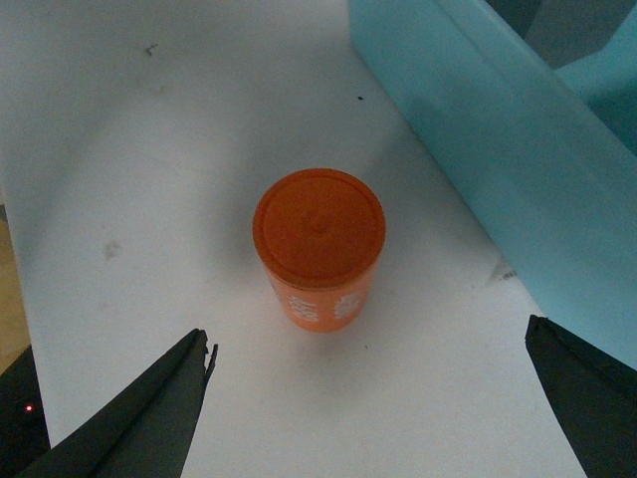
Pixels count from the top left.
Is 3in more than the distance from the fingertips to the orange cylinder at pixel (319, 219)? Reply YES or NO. YES
